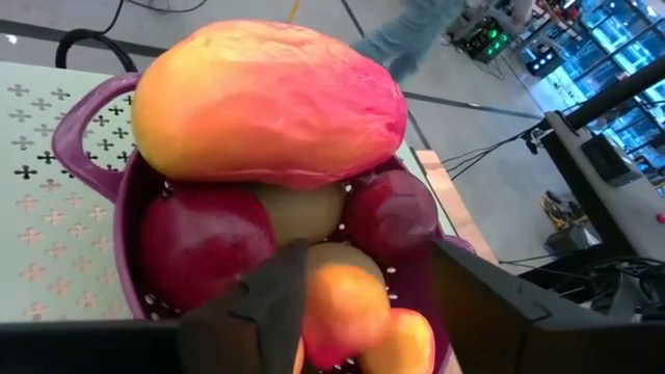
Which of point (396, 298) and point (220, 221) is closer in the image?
point (220, 221)

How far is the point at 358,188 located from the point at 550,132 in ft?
2.976

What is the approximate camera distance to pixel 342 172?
13.4 cm

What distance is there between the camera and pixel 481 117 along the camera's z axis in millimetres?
3430

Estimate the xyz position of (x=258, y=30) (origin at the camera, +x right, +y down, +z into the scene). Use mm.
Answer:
(-25, -53, 110)

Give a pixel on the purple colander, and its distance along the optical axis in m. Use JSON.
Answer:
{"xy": [71, 137], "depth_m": 0.096}

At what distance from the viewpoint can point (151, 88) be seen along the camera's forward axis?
0.311 ft

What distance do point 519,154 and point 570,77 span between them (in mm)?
2383

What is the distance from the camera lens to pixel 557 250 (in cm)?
282.1

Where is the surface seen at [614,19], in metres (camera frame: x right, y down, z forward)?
(3.673, -2.251, 4.378)

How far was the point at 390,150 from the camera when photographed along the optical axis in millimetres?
143

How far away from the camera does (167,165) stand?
0.097 metres

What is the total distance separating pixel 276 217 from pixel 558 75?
20.071 feet

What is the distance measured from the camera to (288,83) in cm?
10.5

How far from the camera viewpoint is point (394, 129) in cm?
13.9

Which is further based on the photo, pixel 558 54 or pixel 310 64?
pixel 558 54

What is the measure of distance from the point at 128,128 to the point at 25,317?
103 millimetres

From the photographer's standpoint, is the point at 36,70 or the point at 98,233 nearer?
the point at 98,233
